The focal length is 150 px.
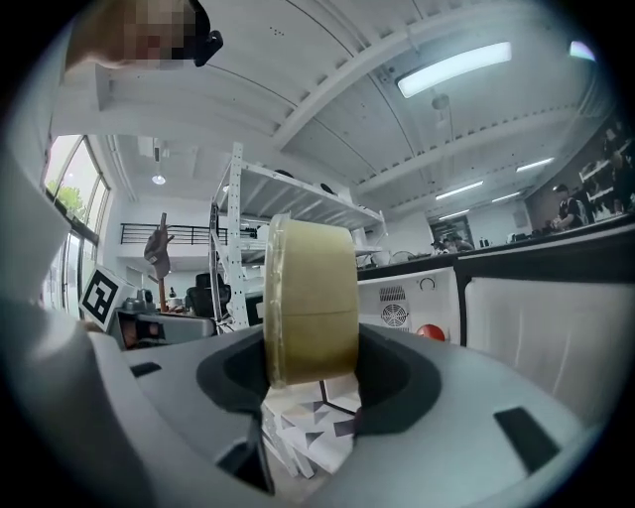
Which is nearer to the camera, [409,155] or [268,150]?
[268,150]

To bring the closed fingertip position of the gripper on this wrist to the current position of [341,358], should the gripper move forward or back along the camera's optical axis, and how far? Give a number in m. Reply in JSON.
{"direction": "back", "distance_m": 0.020}

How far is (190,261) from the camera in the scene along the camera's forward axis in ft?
14.34

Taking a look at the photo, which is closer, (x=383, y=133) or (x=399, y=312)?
(x=399, y=312)

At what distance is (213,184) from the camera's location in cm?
361.0

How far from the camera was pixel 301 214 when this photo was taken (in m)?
1.45

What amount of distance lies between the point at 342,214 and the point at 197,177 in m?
4.12

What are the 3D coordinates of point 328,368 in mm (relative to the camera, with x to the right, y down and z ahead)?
(8, 77, 84)

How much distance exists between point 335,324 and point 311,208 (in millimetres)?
1355

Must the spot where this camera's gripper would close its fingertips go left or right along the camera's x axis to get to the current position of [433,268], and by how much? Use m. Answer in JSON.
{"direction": "right", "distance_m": 0.230}

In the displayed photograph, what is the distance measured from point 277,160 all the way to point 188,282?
5.40 meters

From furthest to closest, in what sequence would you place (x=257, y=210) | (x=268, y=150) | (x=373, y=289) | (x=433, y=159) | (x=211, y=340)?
(x=433, y=159), (x=268, y=150), (x=257, y=210), (x=373, y=289), (x=211, y=340)

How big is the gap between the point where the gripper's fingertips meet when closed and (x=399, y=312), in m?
0.47

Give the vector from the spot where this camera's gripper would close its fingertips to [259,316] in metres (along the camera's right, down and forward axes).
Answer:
(-0.286, 0.274, 0.596)

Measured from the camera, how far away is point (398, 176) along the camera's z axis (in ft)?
7.73

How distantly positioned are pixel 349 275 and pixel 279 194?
1073 mm

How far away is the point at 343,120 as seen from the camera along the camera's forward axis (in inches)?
55.18

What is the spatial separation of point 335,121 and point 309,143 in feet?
1.46

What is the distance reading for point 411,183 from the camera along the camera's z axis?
2864mm

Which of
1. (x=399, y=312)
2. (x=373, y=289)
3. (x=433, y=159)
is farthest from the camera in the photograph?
(x=433, y=159)

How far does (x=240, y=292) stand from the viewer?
0.55 meters

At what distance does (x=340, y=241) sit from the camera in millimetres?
102

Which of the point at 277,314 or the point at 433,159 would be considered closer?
the point at 277,314

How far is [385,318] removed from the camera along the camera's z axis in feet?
1.57

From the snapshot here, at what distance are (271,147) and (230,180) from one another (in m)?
1.23

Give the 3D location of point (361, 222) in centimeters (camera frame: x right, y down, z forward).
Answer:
(60.6, -39.4, 197.0)

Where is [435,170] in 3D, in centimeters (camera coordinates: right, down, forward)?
(238.7, -165.2, 234.7)
